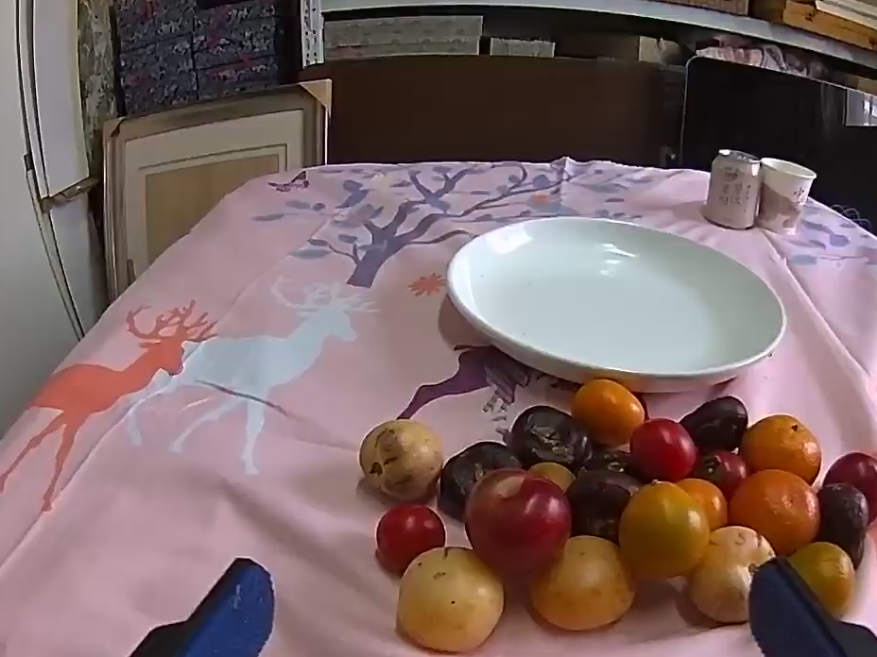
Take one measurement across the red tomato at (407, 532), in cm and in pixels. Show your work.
Real size ≈ 3.1 cm
Edges: (377, 553), (436, 514)
Apparent size = √((436 − 377)² + (553 − 514)²) = 71 px
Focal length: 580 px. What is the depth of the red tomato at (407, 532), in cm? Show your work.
Depth = focal length × real size / apparent size = 580 × 3.1 / 71 = 25.3 cm
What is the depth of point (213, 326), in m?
0.41
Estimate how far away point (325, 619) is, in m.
0.22
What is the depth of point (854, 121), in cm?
119.2
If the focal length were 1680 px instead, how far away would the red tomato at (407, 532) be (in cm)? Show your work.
Depth = focal length × real size / apparent size = 1680 × 3.1 / 71 = 73.4 cm
